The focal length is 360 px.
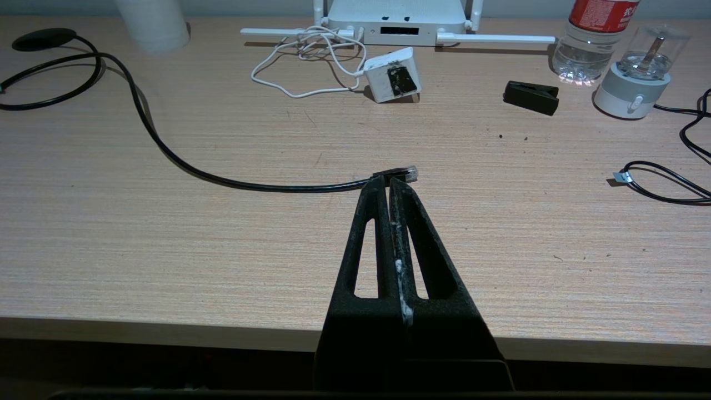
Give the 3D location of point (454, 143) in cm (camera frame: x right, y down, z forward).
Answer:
(11.1, -7.1, 41.1)

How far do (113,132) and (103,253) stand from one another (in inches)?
7.49

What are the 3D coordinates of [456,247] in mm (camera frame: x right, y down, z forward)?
(86, 36, 311)

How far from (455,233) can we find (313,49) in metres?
0.388

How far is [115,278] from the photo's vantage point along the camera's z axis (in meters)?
0.282

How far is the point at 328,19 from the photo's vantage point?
57.1cm

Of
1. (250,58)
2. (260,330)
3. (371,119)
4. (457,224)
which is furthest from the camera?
(250,58)

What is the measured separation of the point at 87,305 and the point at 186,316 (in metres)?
0.077

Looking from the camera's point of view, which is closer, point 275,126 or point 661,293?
point 661,293

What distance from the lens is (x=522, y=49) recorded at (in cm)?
55.6

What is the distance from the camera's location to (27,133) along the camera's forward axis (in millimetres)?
424

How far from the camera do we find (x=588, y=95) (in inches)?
18.38

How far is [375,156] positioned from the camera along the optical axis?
0.396 metres

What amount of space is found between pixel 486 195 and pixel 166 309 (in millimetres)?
297

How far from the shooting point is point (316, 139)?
41.7 cm

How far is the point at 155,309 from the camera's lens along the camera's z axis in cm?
26.4

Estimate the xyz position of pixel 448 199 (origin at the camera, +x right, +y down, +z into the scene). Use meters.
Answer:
(0.090, -0.005, 0.354)

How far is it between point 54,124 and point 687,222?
690mm

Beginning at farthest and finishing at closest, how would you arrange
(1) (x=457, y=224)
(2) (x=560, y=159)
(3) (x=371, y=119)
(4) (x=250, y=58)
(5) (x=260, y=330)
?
(4) (x=250, y=58) → (3) (x=371, y=119) → (2) (x=560, y=159) → (1) (x=457, y=224) → (5) (x=260, y=330)

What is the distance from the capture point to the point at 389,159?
0.394 m

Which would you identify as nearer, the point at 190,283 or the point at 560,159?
the point at 190,283

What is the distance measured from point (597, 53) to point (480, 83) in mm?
145

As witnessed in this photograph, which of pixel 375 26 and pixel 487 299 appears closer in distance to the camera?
pixel 487 299
